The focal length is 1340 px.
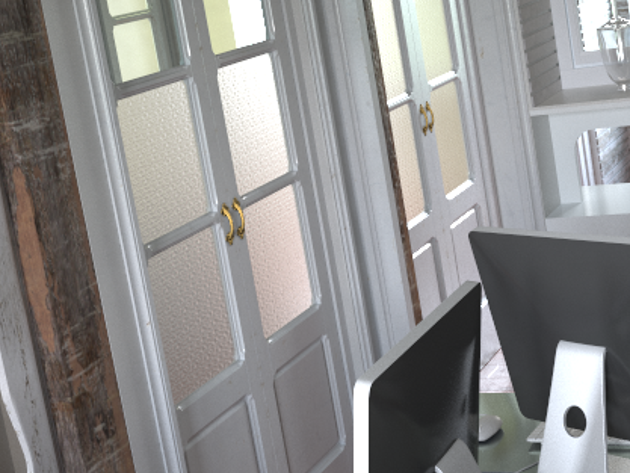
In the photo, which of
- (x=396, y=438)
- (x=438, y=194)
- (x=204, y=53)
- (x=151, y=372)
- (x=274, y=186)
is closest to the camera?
(x=396, y=438)

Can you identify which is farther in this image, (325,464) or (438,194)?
(438,194)

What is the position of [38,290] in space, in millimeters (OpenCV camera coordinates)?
(-610, 118, 2983)

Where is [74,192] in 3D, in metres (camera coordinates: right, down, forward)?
(-0.55, -0.10, 3.07)

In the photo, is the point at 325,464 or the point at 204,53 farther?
the point at 325,464

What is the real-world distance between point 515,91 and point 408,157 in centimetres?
98

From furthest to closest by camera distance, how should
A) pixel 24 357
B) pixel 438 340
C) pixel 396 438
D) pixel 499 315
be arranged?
pixel 24 357, pixel 499 315, pixel 438 340, pixel 396 438

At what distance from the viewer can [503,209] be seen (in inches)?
165

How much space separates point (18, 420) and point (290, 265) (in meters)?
1.34

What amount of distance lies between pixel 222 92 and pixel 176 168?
345 millimetres

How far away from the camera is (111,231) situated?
319 centimetres

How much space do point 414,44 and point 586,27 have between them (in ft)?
3.03

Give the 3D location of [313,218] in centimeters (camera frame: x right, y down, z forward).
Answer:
(0, -6, 423)

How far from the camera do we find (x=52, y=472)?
9.93ft

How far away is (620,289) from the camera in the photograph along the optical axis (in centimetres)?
233

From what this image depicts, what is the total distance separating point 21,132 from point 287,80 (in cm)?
135

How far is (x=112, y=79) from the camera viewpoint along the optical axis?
10.9 ft

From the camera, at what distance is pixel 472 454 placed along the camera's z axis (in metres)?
2.23

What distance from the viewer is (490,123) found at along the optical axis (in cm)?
413

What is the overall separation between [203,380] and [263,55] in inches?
40.2

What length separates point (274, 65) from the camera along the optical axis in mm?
4082

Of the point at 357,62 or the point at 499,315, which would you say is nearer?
the point at 499,315

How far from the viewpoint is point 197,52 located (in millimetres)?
3658
